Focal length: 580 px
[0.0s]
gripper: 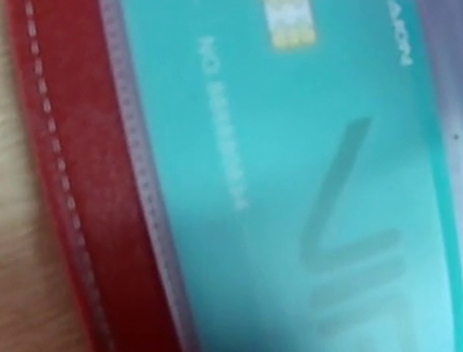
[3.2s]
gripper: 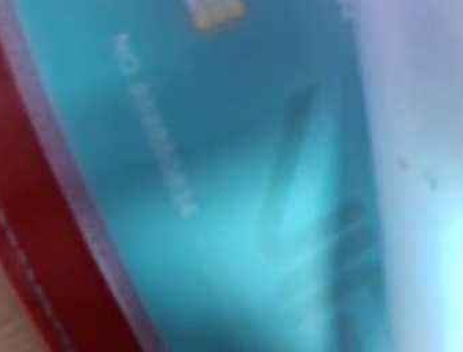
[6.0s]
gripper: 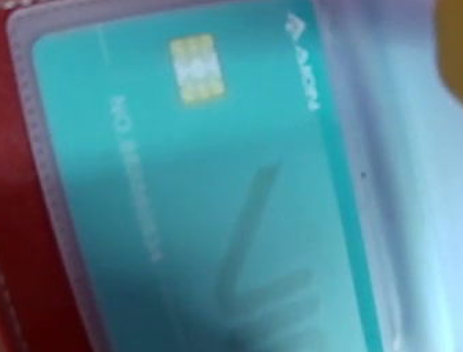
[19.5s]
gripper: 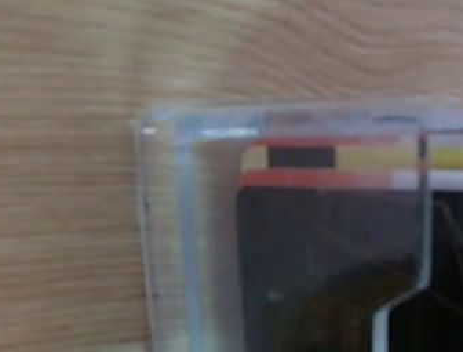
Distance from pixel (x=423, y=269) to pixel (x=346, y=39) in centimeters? 6.2 cm
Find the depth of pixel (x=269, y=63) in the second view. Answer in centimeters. 8.9 cm
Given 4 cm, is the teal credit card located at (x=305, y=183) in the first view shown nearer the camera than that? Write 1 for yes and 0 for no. 0
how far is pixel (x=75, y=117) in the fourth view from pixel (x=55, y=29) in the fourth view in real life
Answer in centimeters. 1.5 cm
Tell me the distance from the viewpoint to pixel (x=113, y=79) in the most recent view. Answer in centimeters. 9.5 cm
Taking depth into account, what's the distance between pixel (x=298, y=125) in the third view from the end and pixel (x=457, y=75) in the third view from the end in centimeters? 2.8 cm
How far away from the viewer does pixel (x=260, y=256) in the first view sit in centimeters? 9.3 cm
